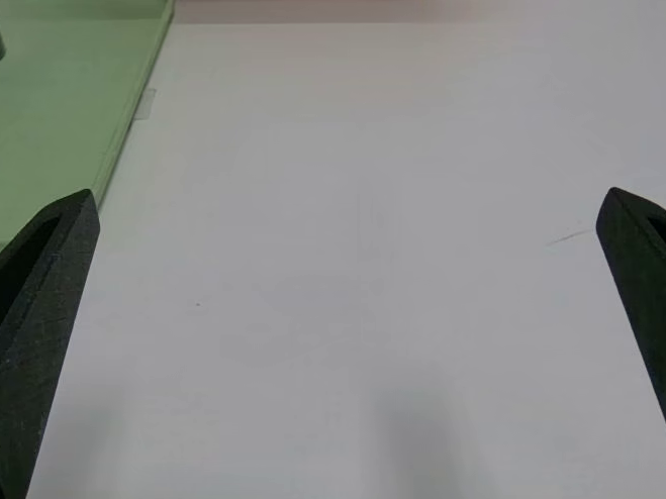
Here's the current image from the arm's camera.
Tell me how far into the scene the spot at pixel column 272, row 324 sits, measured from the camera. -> 0.237 metres
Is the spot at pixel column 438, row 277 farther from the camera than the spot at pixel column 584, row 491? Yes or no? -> yes
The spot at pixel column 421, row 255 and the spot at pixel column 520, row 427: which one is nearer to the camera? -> the spot at pixel column 520, row 427
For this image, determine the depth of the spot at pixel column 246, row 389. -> 0.217 metres
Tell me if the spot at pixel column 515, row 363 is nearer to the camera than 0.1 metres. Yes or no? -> no
